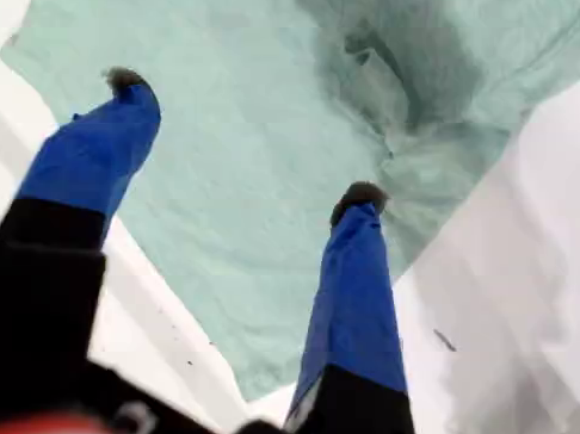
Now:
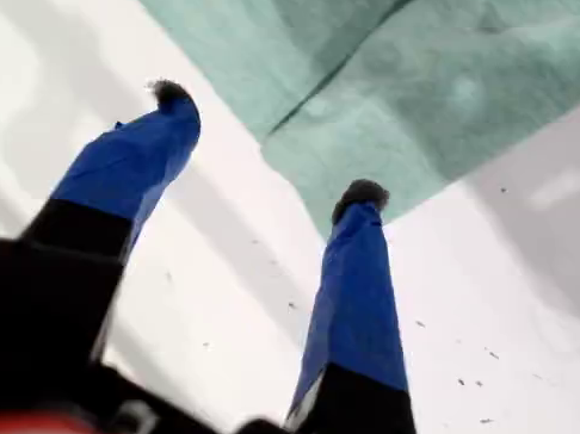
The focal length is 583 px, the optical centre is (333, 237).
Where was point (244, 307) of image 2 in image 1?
[145, 355]
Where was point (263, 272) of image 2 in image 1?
[157, 322]
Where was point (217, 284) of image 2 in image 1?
[124, 337]
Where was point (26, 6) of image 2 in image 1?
out of view
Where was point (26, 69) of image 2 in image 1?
out of view
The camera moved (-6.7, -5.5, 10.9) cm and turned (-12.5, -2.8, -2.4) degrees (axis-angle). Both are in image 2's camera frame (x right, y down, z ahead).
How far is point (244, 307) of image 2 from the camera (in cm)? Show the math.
Match in image 1: (145, 355)
Lens distortion: small
Corrected for the turn = (145, 355) rotated by (12.5, 2.8, 2.4) degrees = (177, 218)
Disparity in y = 218 − 307 = -89 px
Pixels from centre = 218 − 237 = -19 px
Depth = (focal length × move down − pixels from centre × move ahead) / disparity = (583 × (-5.5) − (-19) × 10.9) / (-89) = (-3206.5 − (-207.1)) / (-89) = -2999.4 / (-89) = 33.7 cm
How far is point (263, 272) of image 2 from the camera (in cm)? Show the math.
Match in image 1: (157, 322)
Lens distortion: small
Corrected for the turn = (157, 322) rotated by (12.5, 2.8, 2.4) degrees = (188, 187)
Disparity in y = 187 − 272 = -85 px
Pixels from centre = 187 − 237 = -50 px
Depth = (focal length × move down − pixels from centre × move ahead) / disparity = (583 × (-5.5) − (-50) × 10.9) / (-85) = (-3206.5 − (-545)) / (-85) = -2661.5 / (-85) = 31.3 cm
